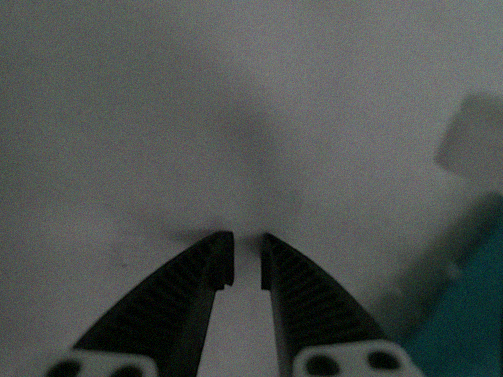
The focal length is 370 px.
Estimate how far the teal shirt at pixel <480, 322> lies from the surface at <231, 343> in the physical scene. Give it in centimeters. 10.5
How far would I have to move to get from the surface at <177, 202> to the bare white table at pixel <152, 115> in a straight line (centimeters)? 3.3
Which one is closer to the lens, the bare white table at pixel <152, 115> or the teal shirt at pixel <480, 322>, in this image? bare white table
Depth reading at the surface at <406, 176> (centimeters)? 14.3
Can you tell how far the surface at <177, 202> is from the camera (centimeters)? 13.9
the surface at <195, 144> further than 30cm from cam nope
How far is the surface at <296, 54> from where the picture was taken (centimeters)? 12.2
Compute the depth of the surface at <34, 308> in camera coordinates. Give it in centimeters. 15.4
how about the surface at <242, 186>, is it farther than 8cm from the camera yep
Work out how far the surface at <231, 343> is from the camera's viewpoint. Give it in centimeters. 17.2
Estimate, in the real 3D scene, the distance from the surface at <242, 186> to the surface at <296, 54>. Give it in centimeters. 4.9
